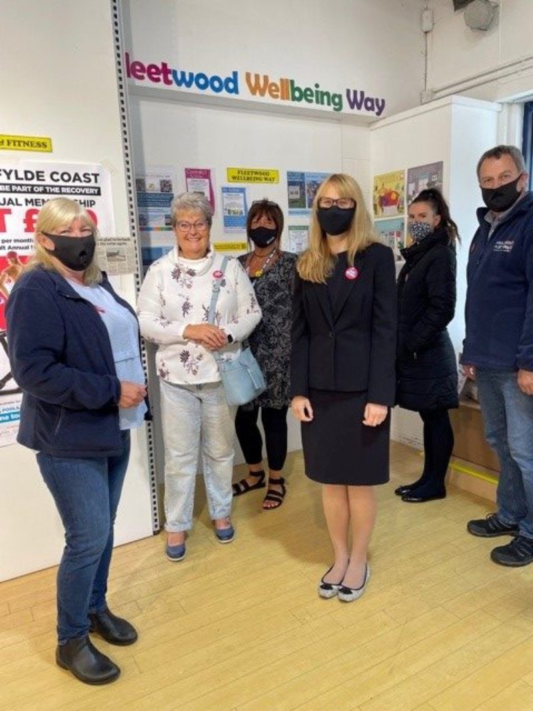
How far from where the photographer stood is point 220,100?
10.2 ft

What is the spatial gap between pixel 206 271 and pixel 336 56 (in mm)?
1995

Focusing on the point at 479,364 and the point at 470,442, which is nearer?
the point at 479,364

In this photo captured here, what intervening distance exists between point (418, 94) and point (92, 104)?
2.45m

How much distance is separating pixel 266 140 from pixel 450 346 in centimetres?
171

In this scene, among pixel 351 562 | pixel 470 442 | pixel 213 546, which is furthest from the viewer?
pixel 470 442

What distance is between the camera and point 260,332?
9.25 feet

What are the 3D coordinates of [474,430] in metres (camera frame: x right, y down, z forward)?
(1.18, 0.42, 3.06)

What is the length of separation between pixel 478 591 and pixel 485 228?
4.95 feet

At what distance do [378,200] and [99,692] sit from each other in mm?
3284

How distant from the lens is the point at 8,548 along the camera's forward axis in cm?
238

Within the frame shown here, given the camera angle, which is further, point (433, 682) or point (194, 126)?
point (194, 126)

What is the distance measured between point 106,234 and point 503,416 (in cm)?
196

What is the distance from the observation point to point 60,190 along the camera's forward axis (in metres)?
2.32

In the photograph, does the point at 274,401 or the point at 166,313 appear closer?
the point at 166,313

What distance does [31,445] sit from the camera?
1.62 m

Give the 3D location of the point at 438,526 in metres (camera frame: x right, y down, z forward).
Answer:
(0.85, 0.85, 2.67)

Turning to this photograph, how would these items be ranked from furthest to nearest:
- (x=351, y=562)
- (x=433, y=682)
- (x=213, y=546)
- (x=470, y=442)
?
(x=470, y=442), (x=213, y=546), (x=351, y=562), (x=433, y=682)

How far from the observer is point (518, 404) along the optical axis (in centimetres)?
221

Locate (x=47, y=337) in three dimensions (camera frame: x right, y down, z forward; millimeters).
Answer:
(-613, -50, 1510)

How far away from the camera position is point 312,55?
333 centimetres

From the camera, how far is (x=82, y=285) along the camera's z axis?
170 cm

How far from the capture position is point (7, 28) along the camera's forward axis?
215 centimetres
